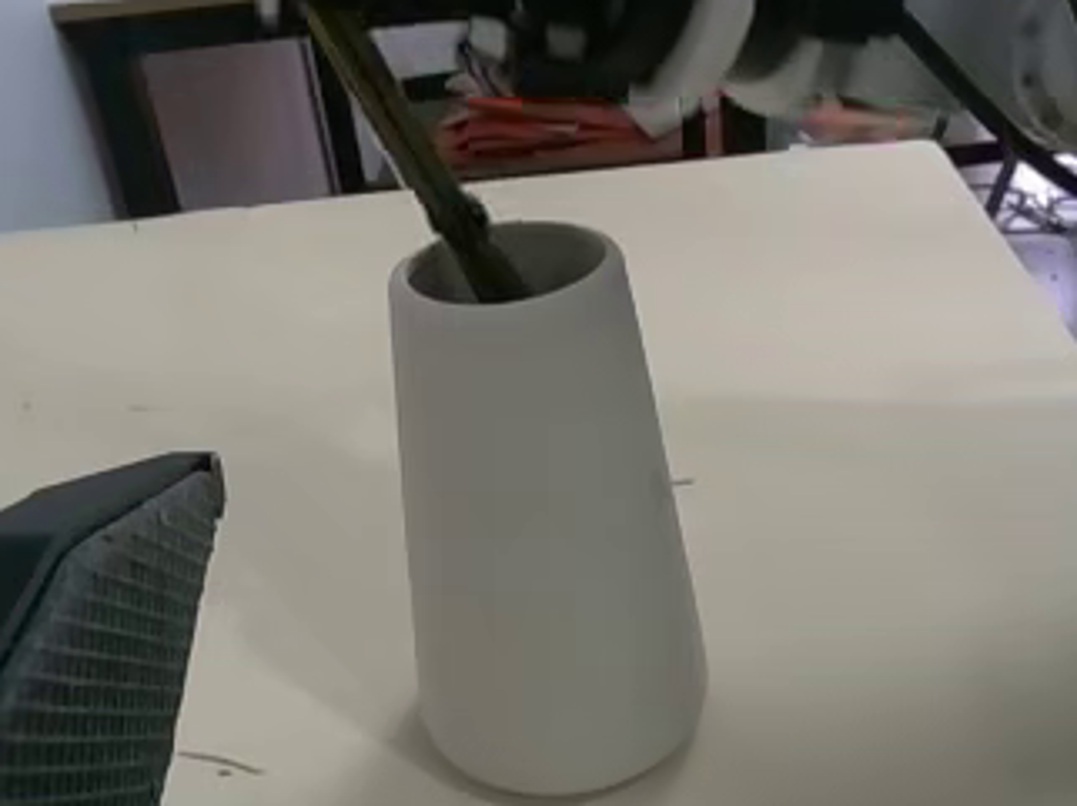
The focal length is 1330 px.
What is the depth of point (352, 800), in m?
0.375
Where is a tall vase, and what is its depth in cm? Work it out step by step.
Position in the image: (556, 633)
Edges: (524, 227), (571, 793)
Apparent span = √((571 − 524)² + (793 − 227)²) = 568 px
True span ≈ 15.1 cm
Depth = focal length × true span / apparent span = 1330 × 15.1 / 568 = 35.4 cm
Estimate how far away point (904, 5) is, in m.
0.321
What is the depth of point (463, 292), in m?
0.339
